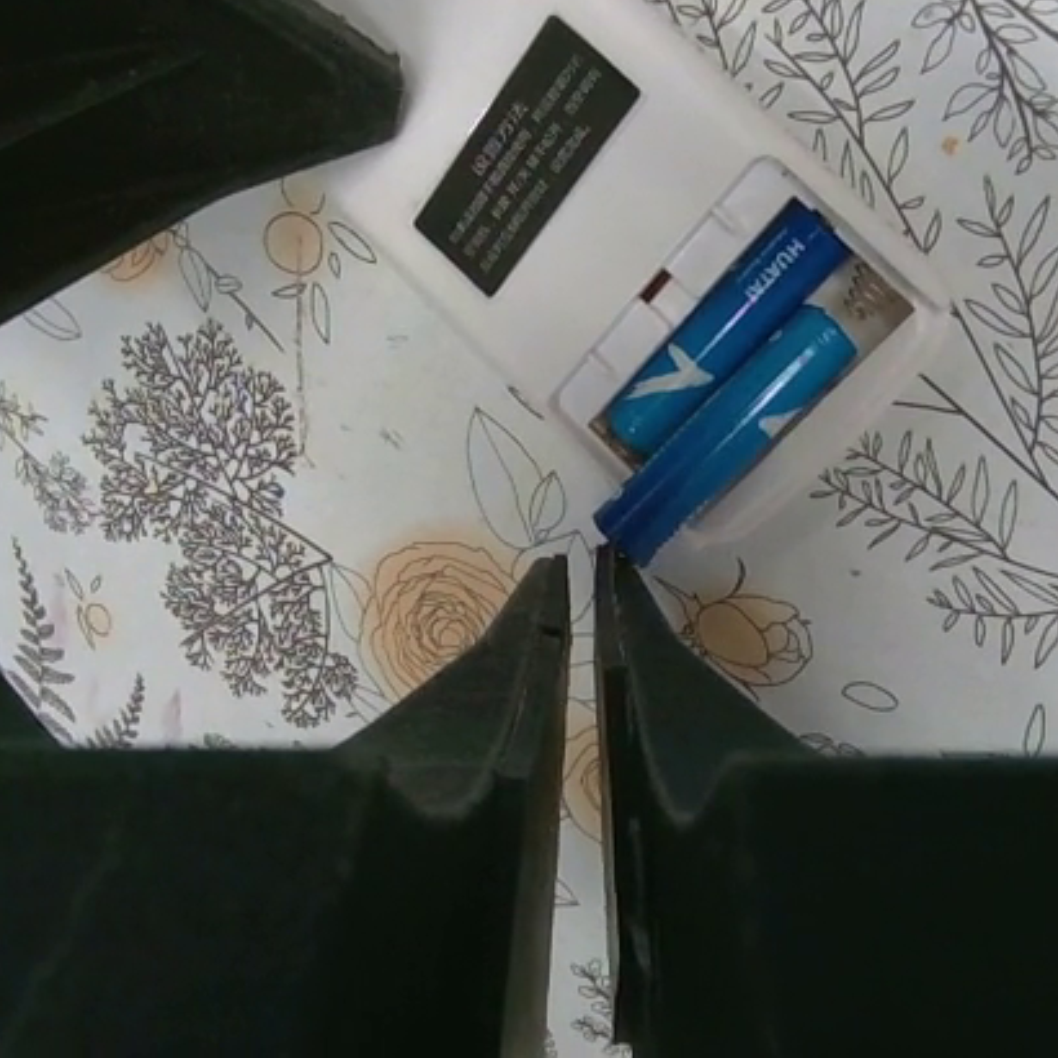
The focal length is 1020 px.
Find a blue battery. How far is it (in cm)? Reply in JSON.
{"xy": [793, 256], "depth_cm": 13.6}
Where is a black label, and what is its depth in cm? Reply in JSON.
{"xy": [566, 101], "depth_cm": 13.8}
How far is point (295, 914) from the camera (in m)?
0.04
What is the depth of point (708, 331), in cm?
14.2
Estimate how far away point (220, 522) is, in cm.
20.3
